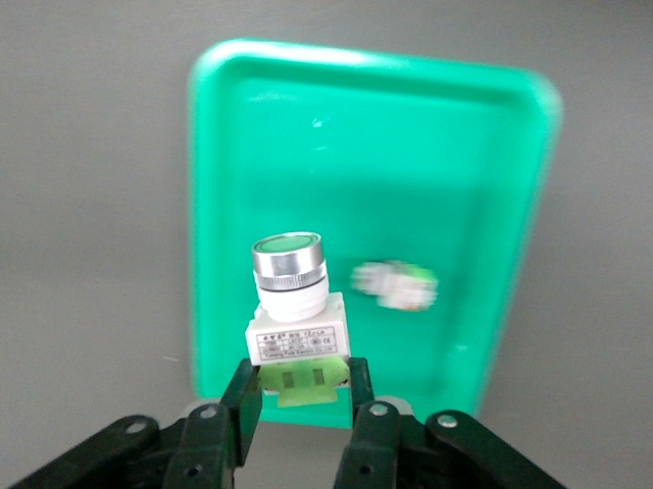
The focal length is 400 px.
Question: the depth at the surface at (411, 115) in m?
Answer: 0.315 metres

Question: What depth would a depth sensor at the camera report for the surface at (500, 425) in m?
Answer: 0.418 metres

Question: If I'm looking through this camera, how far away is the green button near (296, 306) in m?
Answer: 0.147 metres

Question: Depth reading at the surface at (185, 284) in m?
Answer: 0.367 metres

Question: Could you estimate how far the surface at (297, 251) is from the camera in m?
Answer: 0.145 metres

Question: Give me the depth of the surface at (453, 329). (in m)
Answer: 0.375 metres

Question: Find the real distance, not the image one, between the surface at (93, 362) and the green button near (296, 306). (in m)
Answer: 0.352 metres

